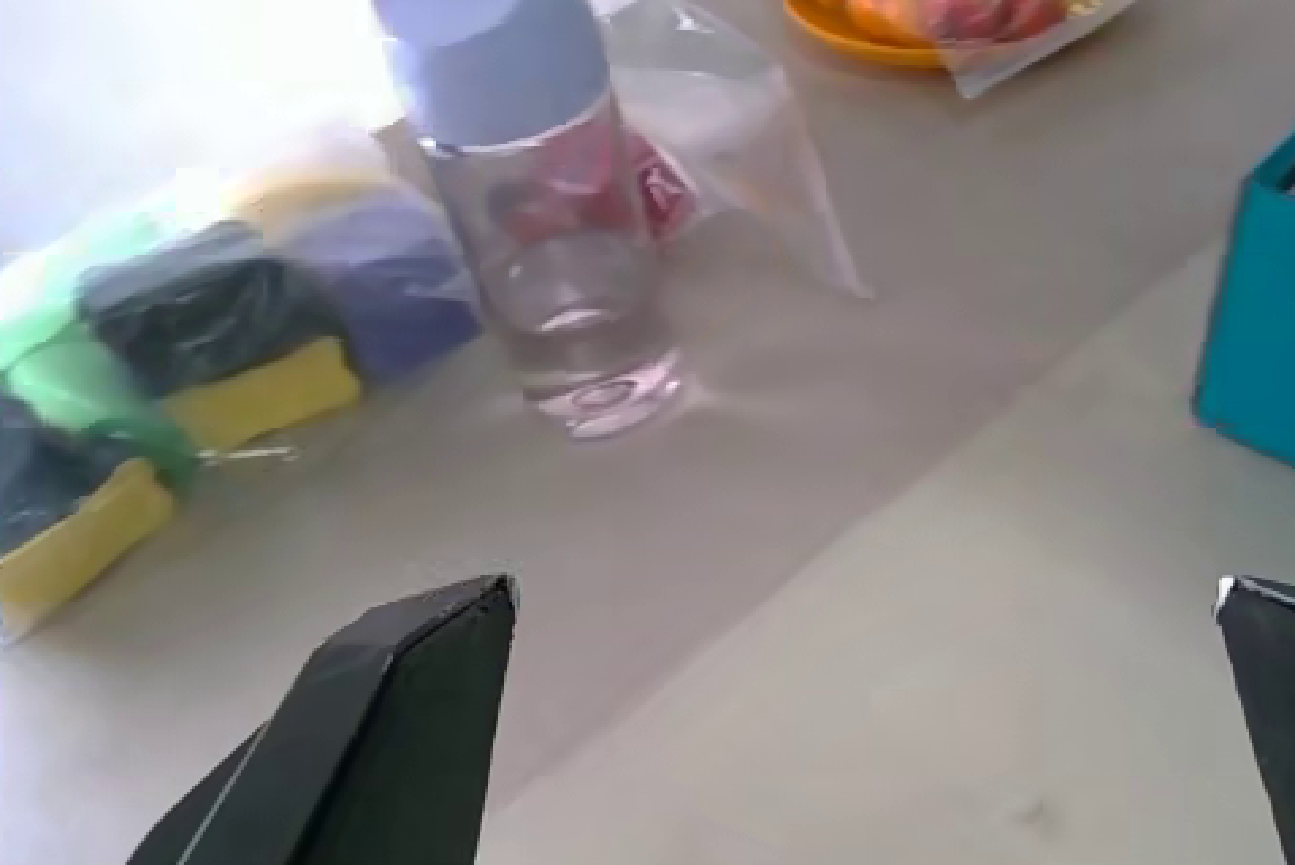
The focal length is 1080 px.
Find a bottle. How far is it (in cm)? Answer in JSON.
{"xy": [497, 58], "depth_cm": 24.9}
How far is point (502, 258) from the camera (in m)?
0.295
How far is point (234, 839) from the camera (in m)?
0.062
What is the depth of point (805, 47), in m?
0.473
